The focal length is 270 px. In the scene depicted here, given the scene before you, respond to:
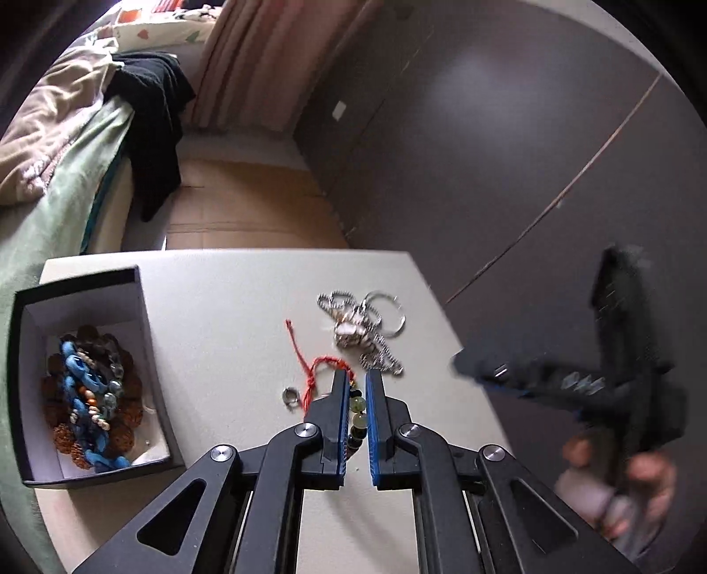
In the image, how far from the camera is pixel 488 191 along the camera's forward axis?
0.579m

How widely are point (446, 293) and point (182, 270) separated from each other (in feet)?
2.149

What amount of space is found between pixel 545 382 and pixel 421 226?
28.31 inches

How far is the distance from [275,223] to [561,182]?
0.909 metres

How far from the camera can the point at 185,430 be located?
0.454 feet

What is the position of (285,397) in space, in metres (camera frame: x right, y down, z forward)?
(-0.051, 0.067, 0.187)

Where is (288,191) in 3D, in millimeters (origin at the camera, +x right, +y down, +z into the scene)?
(-294, -501, 1085)

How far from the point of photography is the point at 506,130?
0.500 m

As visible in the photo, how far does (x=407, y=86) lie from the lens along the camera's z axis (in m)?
0.715

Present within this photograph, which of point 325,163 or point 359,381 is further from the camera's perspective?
point 325,163

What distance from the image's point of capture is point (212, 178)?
0.916 m

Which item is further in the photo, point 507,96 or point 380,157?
point 380,157

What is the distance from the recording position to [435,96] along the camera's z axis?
2.094ft

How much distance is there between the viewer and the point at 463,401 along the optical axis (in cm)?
26.5

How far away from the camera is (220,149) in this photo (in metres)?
1.053

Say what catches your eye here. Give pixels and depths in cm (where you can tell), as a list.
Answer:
- thin silver hoop (391, 309)
- small metal ring (290, 396)
- red cord bracelet (312, 375)
- white table (221, 309): 20.0 cm
- open black box (150, 353)
- beaded bracelet (358, 411)

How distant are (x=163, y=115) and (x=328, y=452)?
0.887 m

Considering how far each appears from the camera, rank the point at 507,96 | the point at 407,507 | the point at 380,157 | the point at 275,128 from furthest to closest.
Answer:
1. the point at 275,128
2. the point at 380,157
3. the point at 507,96
4. the point at 407,507
